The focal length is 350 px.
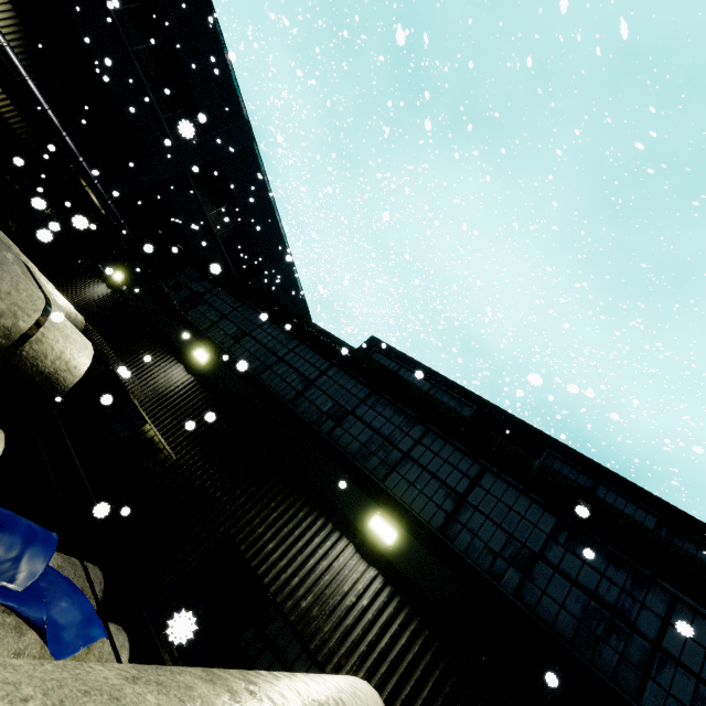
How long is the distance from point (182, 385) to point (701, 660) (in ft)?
31.4

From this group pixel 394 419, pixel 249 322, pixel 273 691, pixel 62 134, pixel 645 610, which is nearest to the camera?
pixel 273 691

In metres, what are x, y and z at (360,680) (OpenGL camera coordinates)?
(0.09, -3.89, -4.20)

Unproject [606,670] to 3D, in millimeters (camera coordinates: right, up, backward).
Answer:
(3048, -3818, -4250)

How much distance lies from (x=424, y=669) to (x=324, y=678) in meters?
2.35

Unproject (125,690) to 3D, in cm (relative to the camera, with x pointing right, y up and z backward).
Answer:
(-55, -82, -86)

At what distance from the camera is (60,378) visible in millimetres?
6188

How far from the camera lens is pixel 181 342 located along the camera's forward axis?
30.8 ft

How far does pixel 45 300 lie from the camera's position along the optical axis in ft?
20.3

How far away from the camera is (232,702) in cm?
122

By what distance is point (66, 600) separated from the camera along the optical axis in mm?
4113

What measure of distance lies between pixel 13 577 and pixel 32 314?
157 inches

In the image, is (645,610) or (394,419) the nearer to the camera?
(645,610)

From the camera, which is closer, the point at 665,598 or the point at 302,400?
the point at 665,598

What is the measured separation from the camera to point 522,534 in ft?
17.5

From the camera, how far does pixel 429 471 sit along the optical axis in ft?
20.3

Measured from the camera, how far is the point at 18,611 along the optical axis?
3.57 metres

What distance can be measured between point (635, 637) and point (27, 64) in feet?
70.8

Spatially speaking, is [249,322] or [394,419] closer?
[394,419]

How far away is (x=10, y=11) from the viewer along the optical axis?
11516 mm

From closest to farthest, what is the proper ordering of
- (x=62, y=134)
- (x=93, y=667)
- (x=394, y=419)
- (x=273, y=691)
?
(x=93, y=667) → (x=273, y=691) → (x=394, y=419) → (x=62, y=134)

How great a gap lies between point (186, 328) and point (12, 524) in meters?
6.50

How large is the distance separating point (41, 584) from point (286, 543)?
299 centimetres
